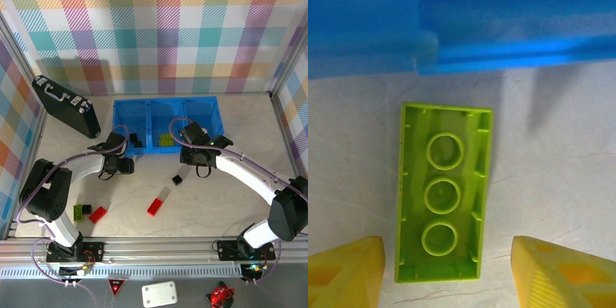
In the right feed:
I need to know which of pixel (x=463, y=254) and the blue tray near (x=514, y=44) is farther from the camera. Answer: Pixel (x=463, y=254).
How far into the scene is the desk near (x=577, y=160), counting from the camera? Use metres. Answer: Depth: 0.115 metres.
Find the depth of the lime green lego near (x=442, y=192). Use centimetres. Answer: The camera is 9.9 centimetres from the lime green lego near (x=442, y=192).
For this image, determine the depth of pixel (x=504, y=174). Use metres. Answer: Around 0.107 metres.
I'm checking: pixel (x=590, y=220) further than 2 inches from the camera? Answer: yep
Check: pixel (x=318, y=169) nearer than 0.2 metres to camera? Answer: yep
